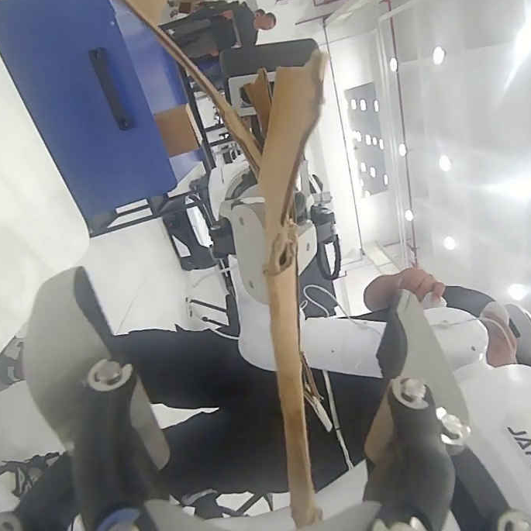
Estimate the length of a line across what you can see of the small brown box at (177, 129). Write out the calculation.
Actual size: about 9.0 cm
Edges: (170, 108), (185, 152)
Size in pixels = sqrt((185 - 170)^2 + (152 - 108)^2) = 46 px
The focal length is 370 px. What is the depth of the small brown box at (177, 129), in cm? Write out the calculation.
Depth = focal length * actual size / size in pixels = 370 * 9.0 / 46 = 72.4 cm
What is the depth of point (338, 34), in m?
6.34
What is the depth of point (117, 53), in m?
0.65
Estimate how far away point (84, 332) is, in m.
0.09
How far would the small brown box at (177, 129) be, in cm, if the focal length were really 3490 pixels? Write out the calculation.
Depth = focal length * actual size / size in pixels = 3490 * 9.0 / 46 = 682.8 cm
